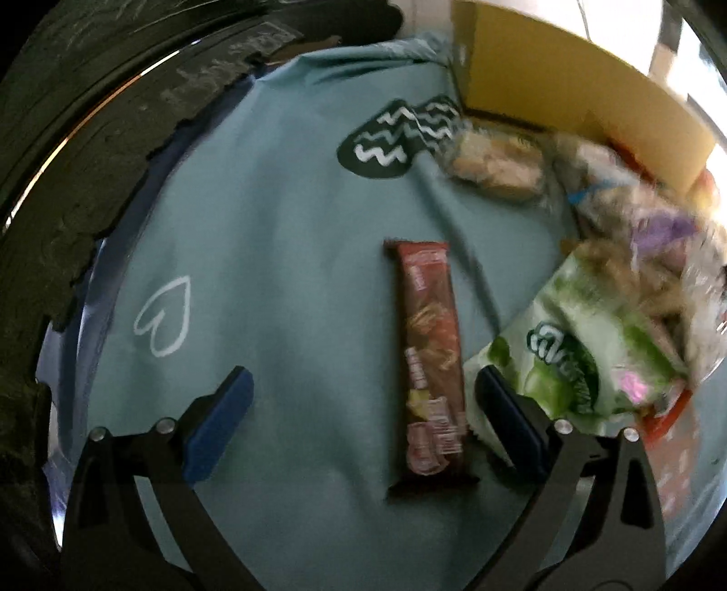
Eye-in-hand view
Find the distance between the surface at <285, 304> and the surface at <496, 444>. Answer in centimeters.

11.8 centimeters

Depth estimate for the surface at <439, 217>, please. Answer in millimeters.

156 millimeters

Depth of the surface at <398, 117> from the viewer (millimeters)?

203 millimeters

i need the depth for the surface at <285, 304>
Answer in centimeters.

13.6 centimeters

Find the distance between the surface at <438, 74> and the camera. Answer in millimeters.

263 millimeters

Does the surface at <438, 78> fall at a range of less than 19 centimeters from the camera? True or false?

False

